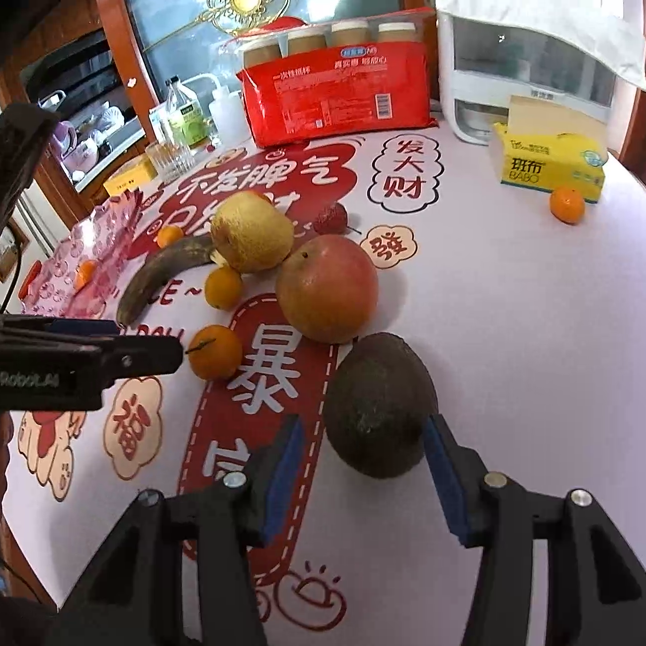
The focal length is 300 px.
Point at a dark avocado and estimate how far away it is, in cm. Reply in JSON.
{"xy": [380, 405], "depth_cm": 13.0}
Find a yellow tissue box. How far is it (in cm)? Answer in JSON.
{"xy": [549, 162], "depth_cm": 24.4}
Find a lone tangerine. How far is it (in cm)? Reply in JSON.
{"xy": [567, 205], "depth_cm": 23.4}
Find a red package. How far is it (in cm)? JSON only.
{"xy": [338, 102], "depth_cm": 34.7}
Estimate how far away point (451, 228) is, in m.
0.257
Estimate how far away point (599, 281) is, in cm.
21.0
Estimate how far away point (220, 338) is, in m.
0.185
